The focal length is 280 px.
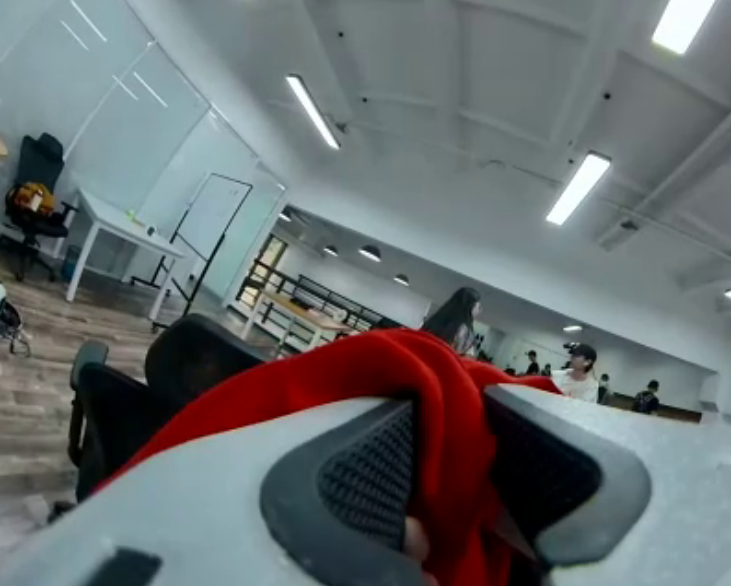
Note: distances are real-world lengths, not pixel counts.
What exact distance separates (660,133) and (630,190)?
1007 mm

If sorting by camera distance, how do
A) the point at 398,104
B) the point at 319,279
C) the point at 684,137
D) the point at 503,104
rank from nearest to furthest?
the point at 684,137, the point at 503,104, the point at 398,104, the point at 319,279

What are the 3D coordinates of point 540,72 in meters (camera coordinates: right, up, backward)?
(1.534, 2.108, -1.773)

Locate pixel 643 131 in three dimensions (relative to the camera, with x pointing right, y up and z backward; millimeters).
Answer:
(2590, 1543, -1504)

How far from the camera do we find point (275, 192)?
4818 mm

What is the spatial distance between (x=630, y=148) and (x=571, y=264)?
207.6cm

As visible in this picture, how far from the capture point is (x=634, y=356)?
375.8 cm

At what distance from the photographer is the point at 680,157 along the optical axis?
4.581 ft

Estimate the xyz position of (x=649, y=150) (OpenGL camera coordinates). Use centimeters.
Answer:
(281.0, 143.4, -162.0)

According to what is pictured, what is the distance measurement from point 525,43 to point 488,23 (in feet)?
1.29

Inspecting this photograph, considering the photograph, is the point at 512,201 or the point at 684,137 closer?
the point at 684,137

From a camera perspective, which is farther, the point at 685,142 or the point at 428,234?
the point at 428,234

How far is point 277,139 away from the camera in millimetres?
4214

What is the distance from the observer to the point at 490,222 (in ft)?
12.98

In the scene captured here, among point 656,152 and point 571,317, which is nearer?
point 656,152

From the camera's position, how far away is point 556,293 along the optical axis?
3.54 m

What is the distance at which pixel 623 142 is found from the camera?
5.806 feet

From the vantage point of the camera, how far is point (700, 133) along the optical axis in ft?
3.44

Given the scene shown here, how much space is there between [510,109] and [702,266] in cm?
377.6

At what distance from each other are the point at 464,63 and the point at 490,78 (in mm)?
322

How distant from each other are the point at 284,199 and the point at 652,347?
6836 mm

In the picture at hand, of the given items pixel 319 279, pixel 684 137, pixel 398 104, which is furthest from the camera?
pixel 319 279

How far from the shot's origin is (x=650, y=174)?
6.010 feet
